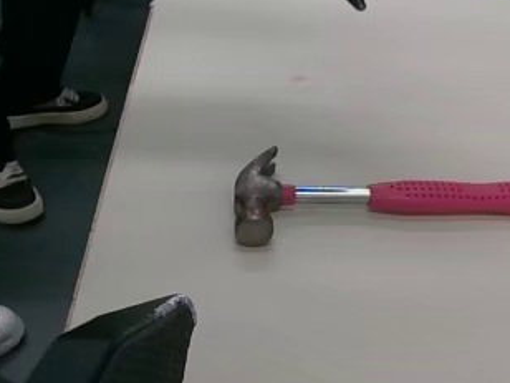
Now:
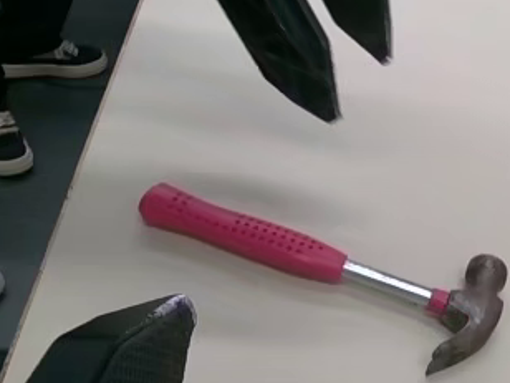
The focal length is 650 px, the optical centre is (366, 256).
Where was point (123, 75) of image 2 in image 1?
[132, 113]
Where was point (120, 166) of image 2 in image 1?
[138, 197]
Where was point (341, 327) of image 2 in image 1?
[359, 329]
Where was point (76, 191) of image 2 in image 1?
[100, 223]
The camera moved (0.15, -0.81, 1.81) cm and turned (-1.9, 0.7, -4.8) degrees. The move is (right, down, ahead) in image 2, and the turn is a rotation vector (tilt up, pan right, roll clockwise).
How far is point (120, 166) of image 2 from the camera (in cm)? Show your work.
Same point in image 1: (138, 197)
Lens distortion: small
Without the rotation = (138, 197) rotated by (1.9, -0.7, 4.8) degrees = (135, 156)
Parallax in x = 135 - 120 = 15 px
Pixels from centre = 135 - 366 = -231 px
Depth = (focal length * move right - pixels from centre * move ahead) / parallax = (650 * 0.15 - (-231) * 1.81) / 15 = (97.5 - (-418.11)) / 15 = 515.61 / 15 = 34.4 cm
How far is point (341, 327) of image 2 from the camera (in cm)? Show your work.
Same point in image 1: (359, 329)
Lens distortion: small
Without the rotation = (359, 329) rotated by (1.9, -0.7, 4.8) degrees = (346, 306)
Parallax in y = 306 - 327 = -21 px
Pixels from centre = 306 - 256 = 50 px
Depth = (focal length * move down - pixels from centre * move ahead) / parallax = (650 * (-0.81) - 50 * 1.81) / (-21) = (-526.5 - 90.5) / (-21) = -617 / (-21) = 29.4 cm
